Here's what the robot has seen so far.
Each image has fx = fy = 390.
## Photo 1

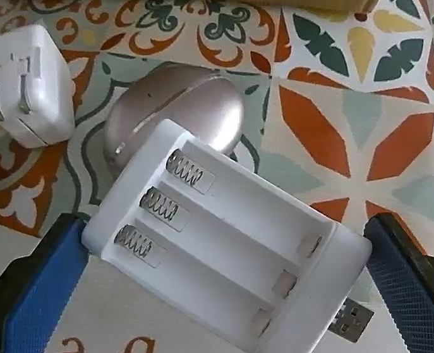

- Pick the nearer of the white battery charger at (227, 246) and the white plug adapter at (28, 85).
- Weighing the white battery charger at (227, 246) against the white plug adapter at (28, 85) for camera distance, the nearer is the white battery charger.
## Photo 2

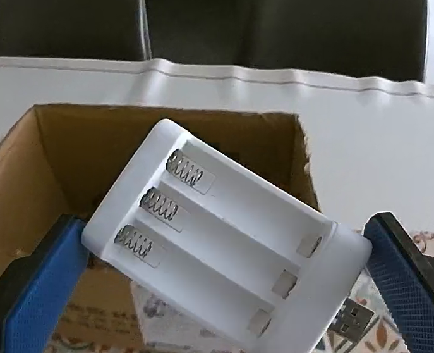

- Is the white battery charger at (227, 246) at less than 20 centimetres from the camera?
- Yes.
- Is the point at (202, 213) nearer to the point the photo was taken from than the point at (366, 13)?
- Yes.
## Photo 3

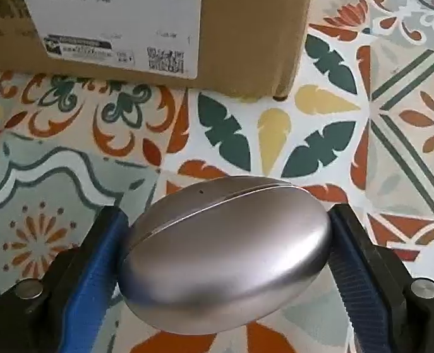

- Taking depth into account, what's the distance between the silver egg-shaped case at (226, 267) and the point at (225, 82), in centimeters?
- The vector from the silver egg-shaped case at (226, 267) to the point at (225, 82) has a length of 10.4 centimetres.
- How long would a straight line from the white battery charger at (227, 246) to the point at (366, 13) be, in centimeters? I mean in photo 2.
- The actual distance between the white battery charger at (227, 246) and the point at (366, 13) is close to 71.9 centimetres.
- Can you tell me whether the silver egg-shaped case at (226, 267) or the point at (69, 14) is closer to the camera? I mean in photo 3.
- Looking at the silver egg-shaped case at (226, 267) and the point at (69, 14), what sits nearer the lens is the silver egg-shaped case at (226, 267).
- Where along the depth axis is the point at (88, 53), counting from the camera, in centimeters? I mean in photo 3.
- The point at (88, 53) lies at roughly 16.7 centimetres from the camera.
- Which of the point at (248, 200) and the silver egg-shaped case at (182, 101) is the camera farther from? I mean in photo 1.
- Of the point at (248, 200) and the silver egg-shaped case at (182, 101), the one with the larger depth is the silver egg-shaped case at (182, 101).
